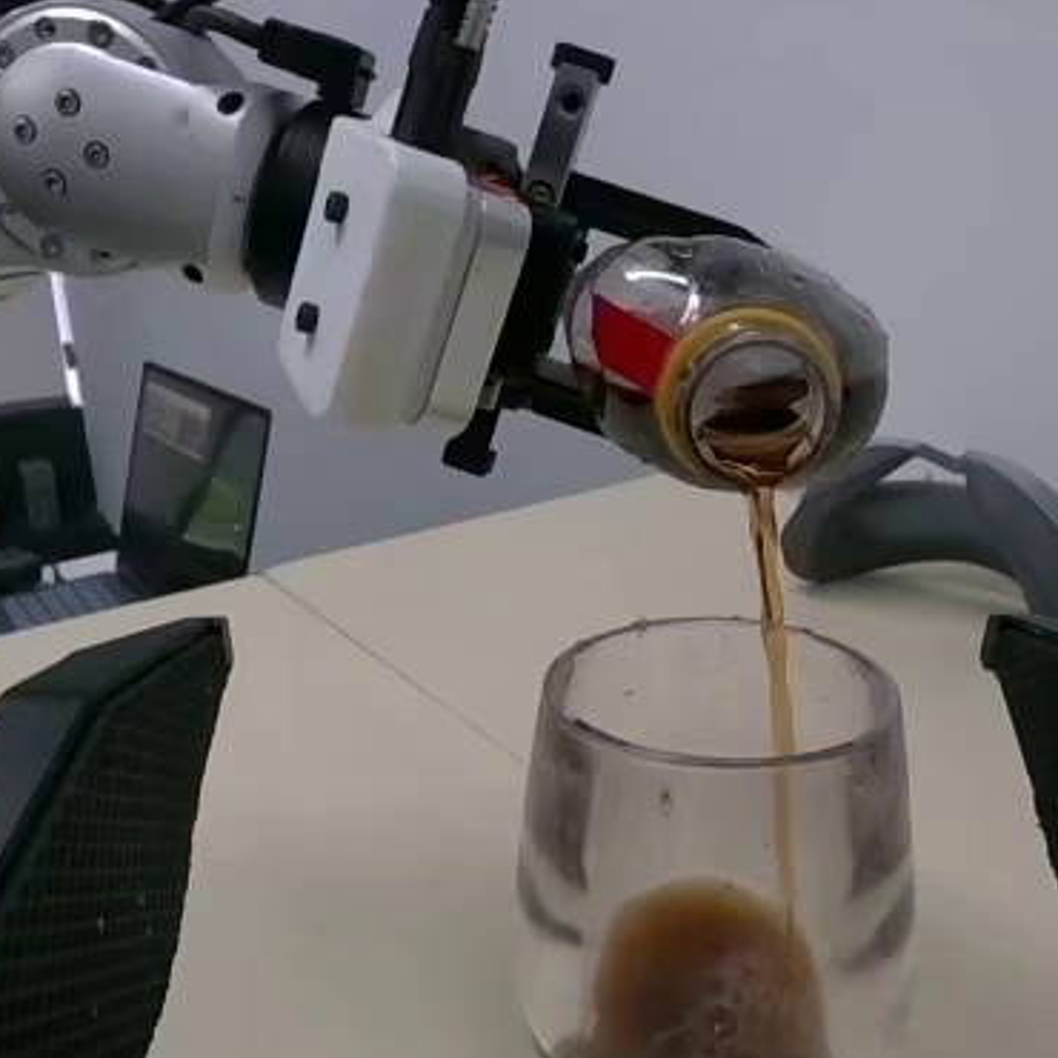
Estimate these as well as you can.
the bottle broader than 100 mm
(Y/N) Answer: N.
